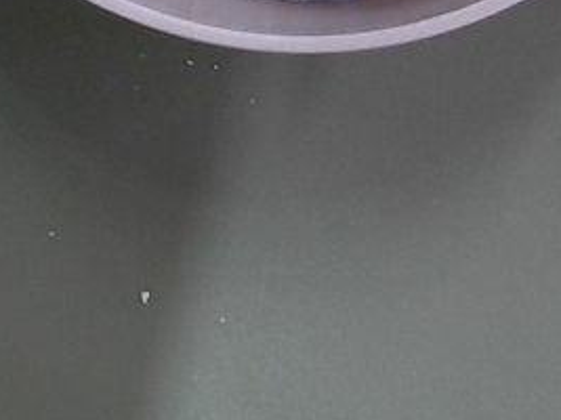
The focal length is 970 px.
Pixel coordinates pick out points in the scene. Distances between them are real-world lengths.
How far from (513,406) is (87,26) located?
0.583 feet

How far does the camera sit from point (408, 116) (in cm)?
29.7

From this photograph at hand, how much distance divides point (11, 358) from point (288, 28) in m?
0.158

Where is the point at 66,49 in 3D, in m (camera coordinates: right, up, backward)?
(-0.066, 0.050, -0.300)

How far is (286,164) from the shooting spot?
0.986 ft

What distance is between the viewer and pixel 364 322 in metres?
0.305

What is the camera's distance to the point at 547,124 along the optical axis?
29.5 centimetres

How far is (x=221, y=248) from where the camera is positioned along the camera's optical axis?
305 mm

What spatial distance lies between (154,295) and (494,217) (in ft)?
0.357

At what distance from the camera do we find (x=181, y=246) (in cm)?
30.5

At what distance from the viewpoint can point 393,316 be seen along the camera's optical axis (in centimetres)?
30.5

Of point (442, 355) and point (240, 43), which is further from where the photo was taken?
point (442, 355)

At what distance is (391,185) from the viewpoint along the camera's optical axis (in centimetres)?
30.0

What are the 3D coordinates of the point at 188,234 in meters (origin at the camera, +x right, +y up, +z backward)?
(-0.029, -0.007, -0.305)

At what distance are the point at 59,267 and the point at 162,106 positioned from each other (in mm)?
60

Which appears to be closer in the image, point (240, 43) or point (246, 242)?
point (240, 43)

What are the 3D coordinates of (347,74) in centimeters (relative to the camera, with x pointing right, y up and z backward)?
(2.1, 4.2, -29.6)

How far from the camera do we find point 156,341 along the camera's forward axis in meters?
0.310

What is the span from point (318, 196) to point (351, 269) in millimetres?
25

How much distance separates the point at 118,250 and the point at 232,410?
62 mm
